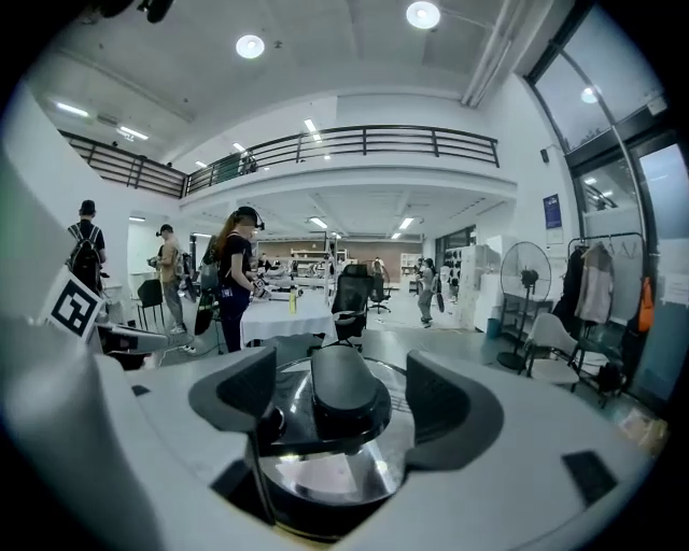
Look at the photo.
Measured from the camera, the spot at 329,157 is 2.41 m away.
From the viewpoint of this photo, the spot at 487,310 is 2.22 m away.
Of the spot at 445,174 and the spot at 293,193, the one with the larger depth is the spot at 293,193.
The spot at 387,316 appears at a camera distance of 3.82 m.
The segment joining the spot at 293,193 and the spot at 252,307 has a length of 2.35 m.
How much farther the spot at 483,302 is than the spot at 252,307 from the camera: 1.12 m.
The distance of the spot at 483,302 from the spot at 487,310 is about 0.16 m.
